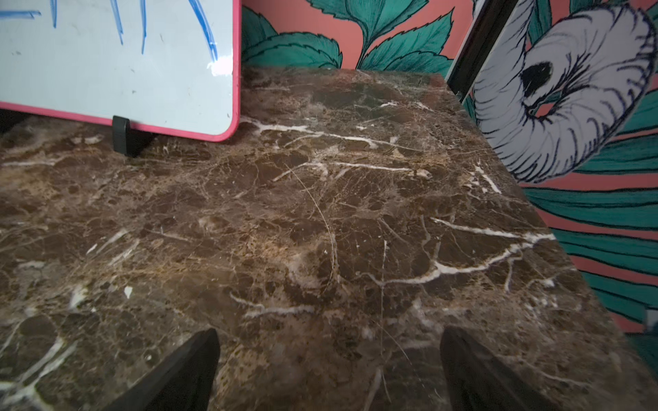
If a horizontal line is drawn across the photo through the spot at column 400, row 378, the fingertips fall above it.
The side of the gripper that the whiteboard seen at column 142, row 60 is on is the left.
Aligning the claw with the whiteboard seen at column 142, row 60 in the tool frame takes 0.166 m left and 0.109 m up.
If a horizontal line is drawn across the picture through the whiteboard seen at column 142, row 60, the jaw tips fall below it.
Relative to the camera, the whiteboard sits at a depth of 0.206 m.
